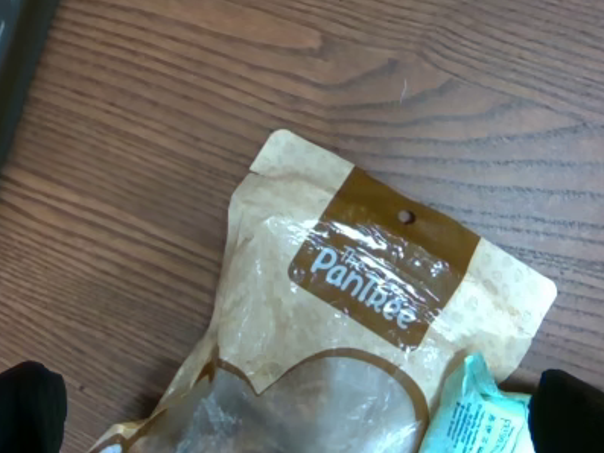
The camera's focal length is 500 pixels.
Query: my fingertips and the brown Panitee snack bag @ (367, 292), less than 0.2 meters apart? Reply YES or NO.
Result: YES
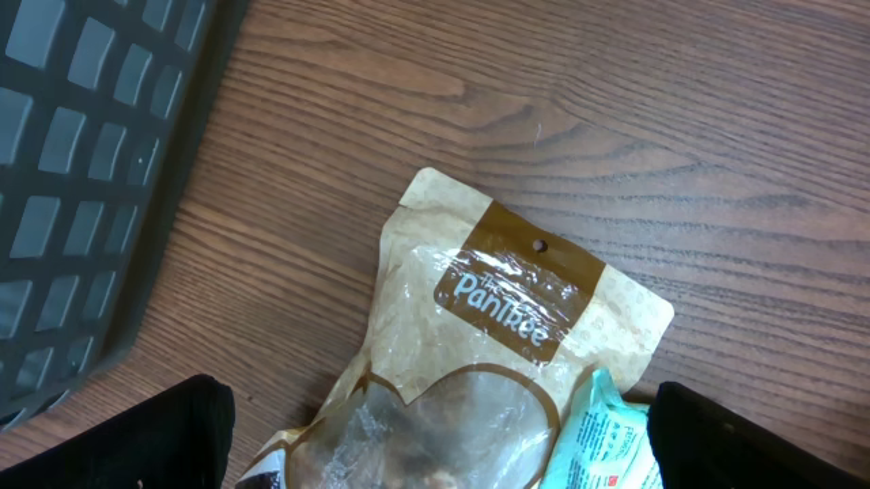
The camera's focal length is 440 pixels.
Query: my fingertips and the tan Panitee pouch @ (506, 313), less than 0.087 meters apart? Reply YES or NO.
Result: NO
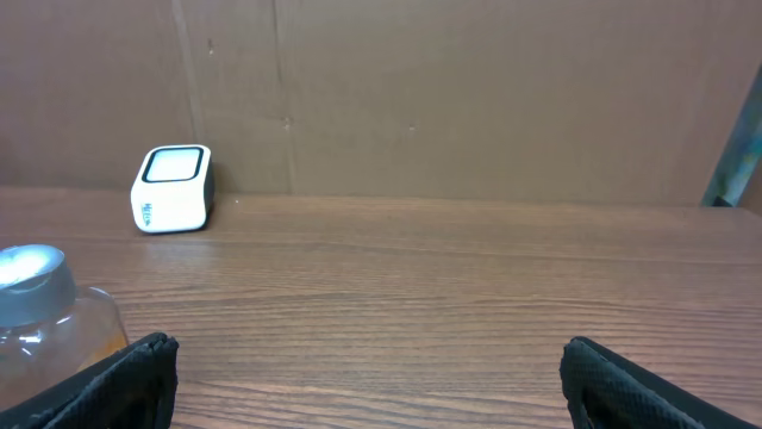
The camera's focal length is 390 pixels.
Query: my fingertips and the silver cap @ (38, 287), less than 0.23 meters apart? Reply YES or NO.
Result: YES
